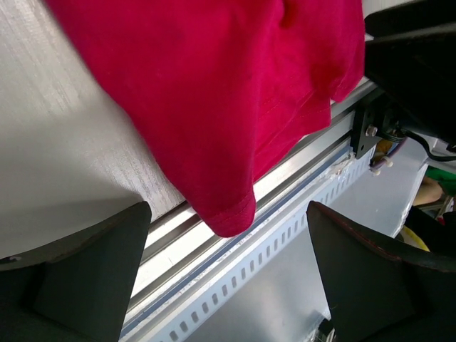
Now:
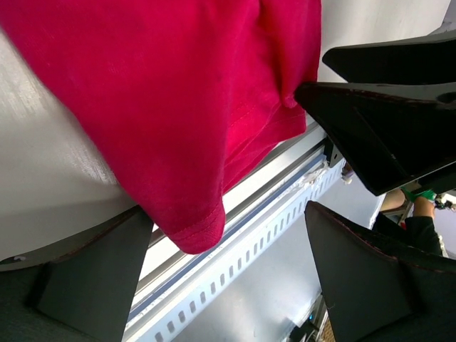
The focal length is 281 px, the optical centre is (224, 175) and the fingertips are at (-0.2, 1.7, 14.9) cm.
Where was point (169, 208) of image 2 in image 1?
[205, 194]
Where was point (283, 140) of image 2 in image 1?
[308, 133]
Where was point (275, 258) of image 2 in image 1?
[303, 248]
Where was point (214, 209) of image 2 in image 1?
[246, 195]
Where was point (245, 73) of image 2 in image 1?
[271, 71]
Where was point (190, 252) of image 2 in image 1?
[224, 236]
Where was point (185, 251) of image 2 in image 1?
[220, 235]
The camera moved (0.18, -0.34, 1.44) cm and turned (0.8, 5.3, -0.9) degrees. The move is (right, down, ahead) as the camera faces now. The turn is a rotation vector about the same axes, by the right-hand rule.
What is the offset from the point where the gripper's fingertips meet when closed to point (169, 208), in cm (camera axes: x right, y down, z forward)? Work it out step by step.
Match in image 1: (205, 194)
Lens distortion: small
Corrected for the turn = (205, 194) rotated by (-0.8, -5.3, 0.9) degrees = (178, 198)
Shift in y = 198 - 208 = -10 px
Pixels from centre = 198 - 175 = 23 px
Depth = (focal length · move down - pixels from centre · move ahead) / shift = (281 · (-0.34) - 23 · 1.44) / (-10) = (-95.54 - 33.12) / (-10) = -128.66 / (-10) = 12.9 cm
Right of the camera = (x - centre x) · depth / focal length = (169 - 224) · 12.9 / 281 = -2.5 cm
Down from the camera = (y - centre y) · depth / focal length = (208 - 175) · 12.9 / 281 = 1.5 cm
Offset = (right, down, depth) - fingertips = (-2.5, 1.5, 12.9) - (-0.2, 1.7, 14.9) = (-2.3, -0.2, -2.0) cm
If I closed now, would that point be between the fingertips? maybe
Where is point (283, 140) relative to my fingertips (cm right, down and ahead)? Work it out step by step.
Match in image 1: (308, 133)
Lens distortion: small
Corrected for the turn = (308, 133) rotated by (-0.8, -5.3, 0.9) degrees = (281, 139)
Shift in x = 281 - 283 = -2 px, too small to triangulate
Estimated depth ≈ 19.4 cm
Right of the camera = (x - centre x) · depth / focal length = (283 - 224) · 19.4 / 281 = 4.1 cm
Down from the camera = (y - centre y) · depth / focal length = (140 - 175) · 19.4 / 281 = -2.4 cm
Offset = (right, down, depth) - fingertips = (4.1, -2.4, 19.4) - (-0.2, 1.7, 14.9) = (4.3, -4.1, 4.5) cm
If I closed now, would that point be between the fingertips? no
